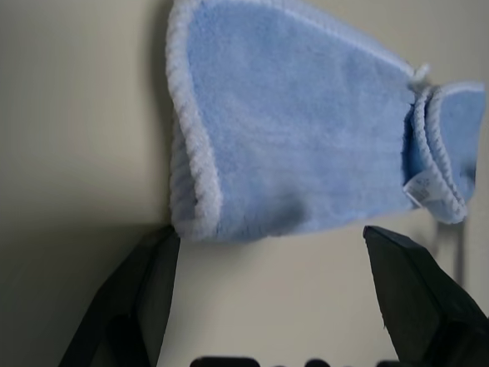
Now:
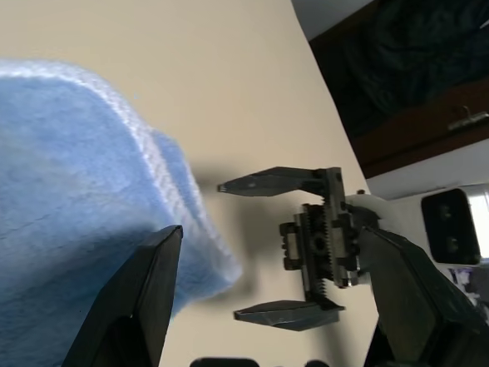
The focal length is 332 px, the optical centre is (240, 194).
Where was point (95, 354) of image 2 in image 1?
on the gripper
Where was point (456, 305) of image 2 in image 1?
on the gripper
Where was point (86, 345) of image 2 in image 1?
on the gripper
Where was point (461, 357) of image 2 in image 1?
on the gripper
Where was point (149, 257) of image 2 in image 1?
on the gripper
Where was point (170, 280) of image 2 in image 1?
on the gripper
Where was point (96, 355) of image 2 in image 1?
on the gripper
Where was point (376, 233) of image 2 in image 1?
on the gripper
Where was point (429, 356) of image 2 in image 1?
on the gripper
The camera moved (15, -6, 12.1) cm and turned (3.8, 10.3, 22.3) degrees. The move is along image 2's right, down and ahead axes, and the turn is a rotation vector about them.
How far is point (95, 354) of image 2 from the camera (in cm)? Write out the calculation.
In image 1: it moves with the camera, so can't triangulate
Estimated depth ≈ 6.5 cm
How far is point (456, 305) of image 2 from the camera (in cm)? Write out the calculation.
In image 1: it moves with the camera, so can't triangulate
Estimated depth ≈ 7.3 cm
